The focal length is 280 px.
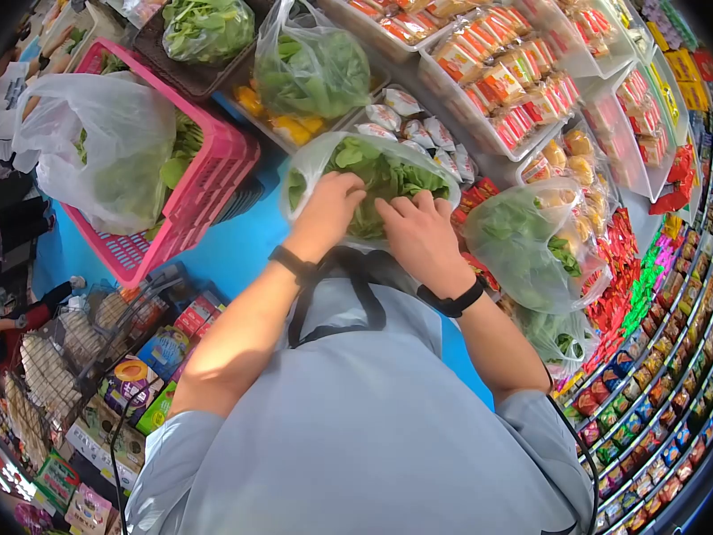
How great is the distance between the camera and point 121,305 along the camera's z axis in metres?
1.087

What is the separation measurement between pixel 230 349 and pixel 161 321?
152.7cm

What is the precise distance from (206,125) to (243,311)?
32.8cm

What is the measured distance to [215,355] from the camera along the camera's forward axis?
0.307 meters

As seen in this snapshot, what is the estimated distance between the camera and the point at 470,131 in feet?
1.743

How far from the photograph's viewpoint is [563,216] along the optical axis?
0.331 metres

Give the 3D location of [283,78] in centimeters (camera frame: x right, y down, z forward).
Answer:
(-12.1, -31.9, 36.9)

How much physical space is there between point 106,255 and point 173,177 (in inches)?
9.86

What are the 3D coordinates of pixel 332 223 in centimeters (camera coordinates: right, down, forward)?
(-3.4, -6.1, 38.1)

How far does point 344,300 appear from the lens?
0.482 m

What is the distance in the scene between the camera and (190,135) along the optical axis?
1.734ft

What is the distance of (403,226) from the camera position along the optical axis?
374 millimetres

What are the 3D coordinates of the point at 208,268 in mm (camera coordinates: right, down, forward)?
(-871, 5, 1453)

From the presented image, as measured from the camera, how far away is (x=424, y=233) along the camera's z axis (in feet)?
1.196

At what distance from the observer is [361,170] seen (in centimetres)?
45.2

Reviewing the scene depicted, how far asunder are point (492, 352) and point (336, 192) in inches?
12.84

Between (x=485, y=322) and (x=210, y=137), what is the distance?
1.733ft

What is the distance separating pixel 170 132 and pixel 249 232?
1200 mm
